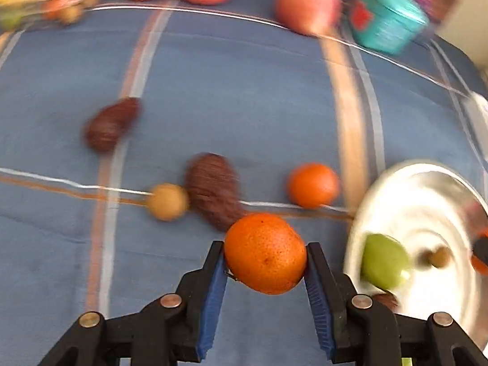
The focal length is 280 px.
The real width of the orange is roughly 0.034 meters.
The camera's distance to the orange comes out to 0.097 meters.
The distance between the lens and the steel bowl is 0.249 meters.
